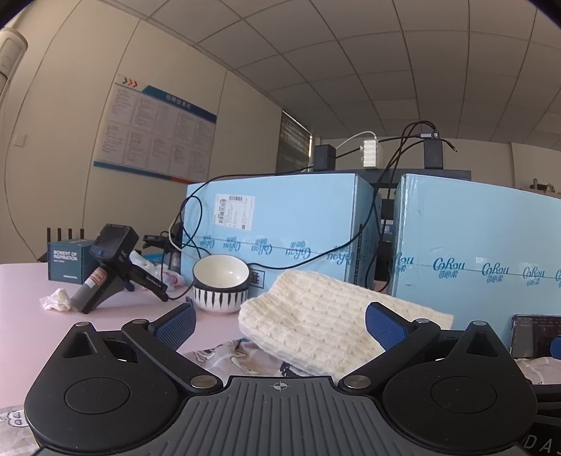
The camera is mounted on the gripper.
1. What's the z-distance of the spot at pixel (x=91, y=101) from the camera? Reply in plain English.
Approximately 1.3 m.
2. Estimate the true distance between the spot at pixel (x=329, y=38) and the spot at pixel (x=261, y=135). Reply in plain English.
Roughly 1.5 m in a straight line.
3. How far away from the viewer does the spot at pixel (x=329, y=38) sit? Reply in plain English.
1.8 m from the camera.
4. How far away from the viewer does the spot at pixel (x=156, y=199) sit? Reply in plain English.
Close to 1.9 m.
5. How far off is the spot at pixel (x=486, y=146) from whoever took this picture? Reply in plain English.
I'd say 2.9 m.
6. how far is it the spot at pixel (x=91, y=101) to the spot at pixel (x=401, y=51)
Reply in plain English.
That's roughly 2.6 m.
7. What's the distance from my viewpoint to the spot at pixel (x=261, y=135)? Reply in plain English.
Estimated at 3.0 m.
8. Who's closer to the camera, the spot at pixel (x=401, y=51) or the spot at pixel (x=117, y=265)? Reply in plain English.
The spot at pixel (x=117, y=265).
